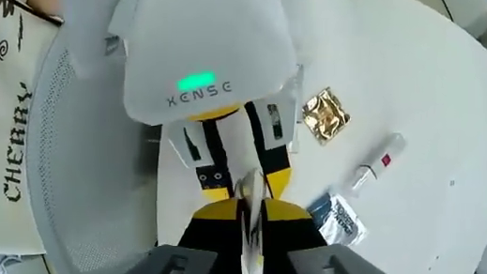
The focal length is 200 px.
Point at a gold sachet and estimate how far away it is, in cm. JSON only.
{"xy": [325, 114], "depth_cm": 28.0}
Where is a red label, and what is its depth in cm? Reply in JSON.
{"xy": [387, 159], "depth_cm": 23.9}
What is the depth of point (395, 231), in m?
0.239
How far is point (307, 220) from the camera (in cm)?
7.8
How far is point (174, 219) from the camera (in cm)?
24.4
